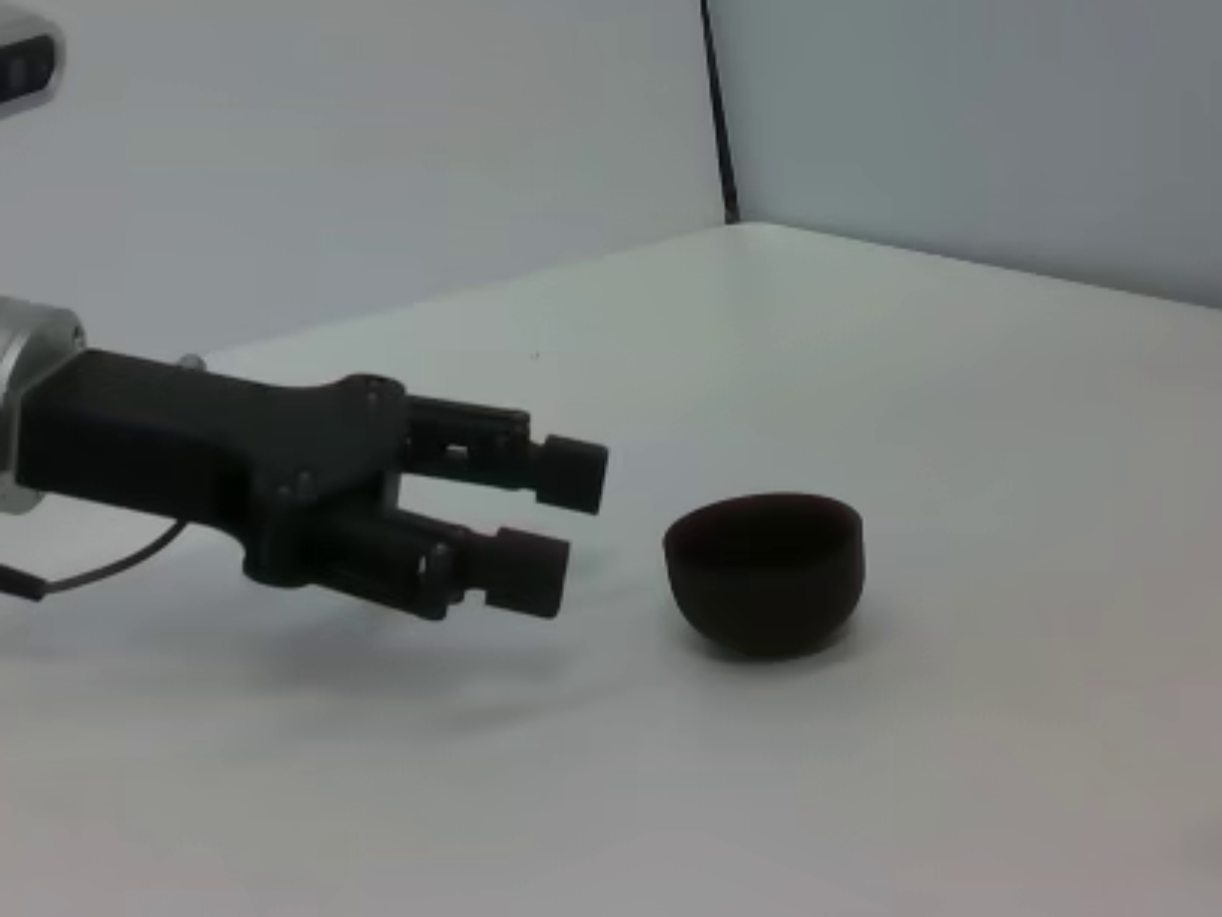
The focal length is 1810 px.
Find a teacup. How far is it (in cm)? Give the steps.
Position in the image: (768, 564)
Opposite edges: (669, 578), (864, 578)
Size in pixels = 864 − 669 = 195 px
Real size ≈ 4.9 cm
Distance from the camera = focal length × real size / size in pixels = 1810 × 4.9 / 195 = 45.5 cm
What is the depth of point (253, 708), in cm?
47.5
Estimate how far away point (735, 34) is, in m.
0.965
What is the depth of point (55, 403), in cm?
46.3
